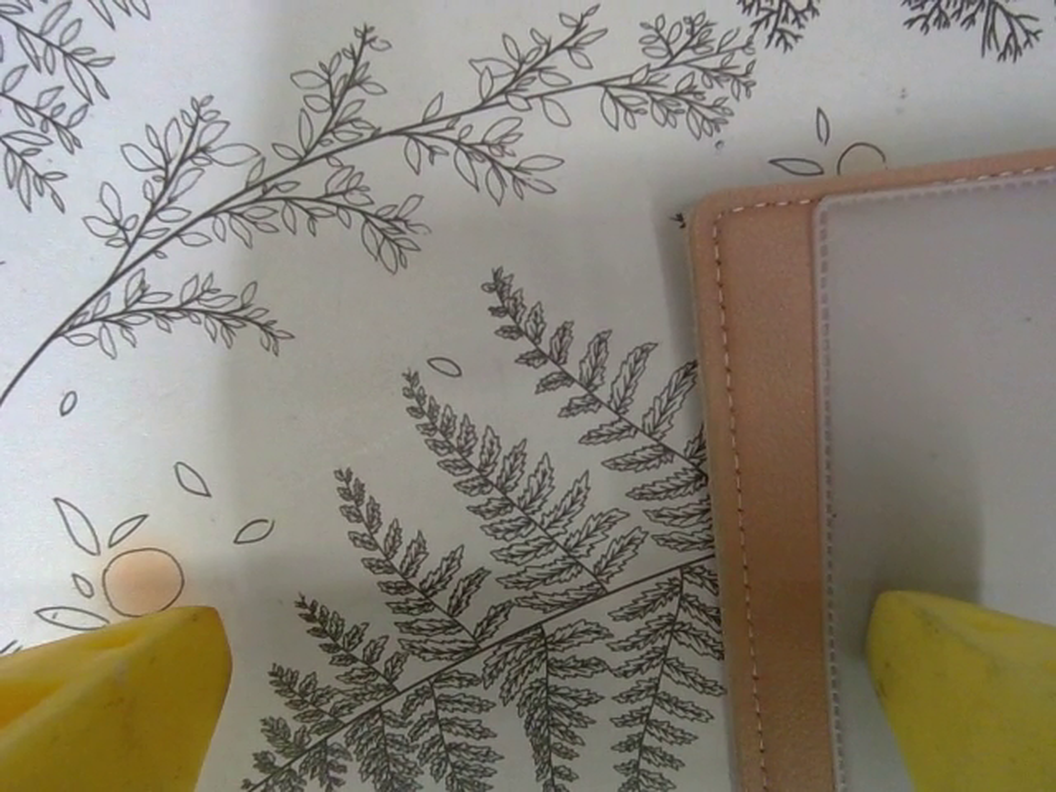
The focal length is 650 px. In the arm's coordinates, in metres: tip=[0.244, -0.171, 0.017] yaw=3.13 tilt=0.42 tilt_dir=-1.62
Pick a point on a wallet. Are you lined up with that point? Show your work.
Wallet: at (878, 306)
Going straight down, the gripper lands at: (545, 619)
Offset right in the image ≈ 0.049 m
Offset up in the image ≈ 0.047 m
Image right, in the arm's axes = (cos(yaw), sin(yaw)) = (cos(3.13), sin(3.13)) = (-1.000, 0.012)
Image up, in the arm's axes = (-sin(yaw), cos(yaw)) = (-0.012, -1.000)
Move = offset right × image right + offset up × image up = 0.049 × (-1.000, 0.012) + 0.047 × (-0.012, -1.000) = (-0.050, -0.046) m
Target = tip + move = (0.244, -0.171) + (-0.050, -0.046) = (0.194, -0.217) m
Distance to move = √((-0.050)² + (-0.046)²) = 0.068 m
Lined up (within 0.02 m)? 0.068 ≥ 0.02, so no
